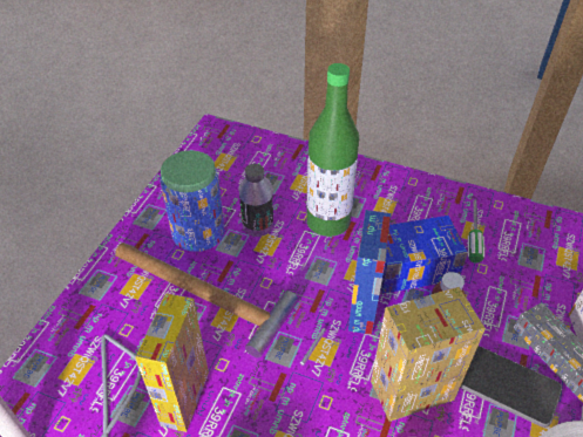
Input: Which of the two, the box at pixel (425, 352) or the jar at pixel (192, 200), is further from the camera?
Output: jar
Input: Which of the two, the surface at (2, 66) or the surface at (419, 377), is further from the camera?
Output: surface at (2, 66)
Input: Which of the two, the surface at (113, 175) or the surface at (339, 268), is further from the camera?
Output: surface at (113, 175)
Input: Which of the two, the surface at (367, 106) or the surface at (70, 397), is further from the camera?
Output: surface at (367, 106)
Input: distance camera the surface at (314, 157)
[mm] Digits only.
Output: 928
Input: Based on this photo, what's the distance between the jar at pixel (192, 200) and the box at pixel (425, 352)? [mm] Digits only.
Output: 417
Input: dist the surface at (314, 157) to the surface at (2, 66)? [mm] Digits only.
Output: 2195
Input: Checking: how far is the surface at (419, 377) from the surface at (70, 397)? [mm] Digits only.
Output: 469
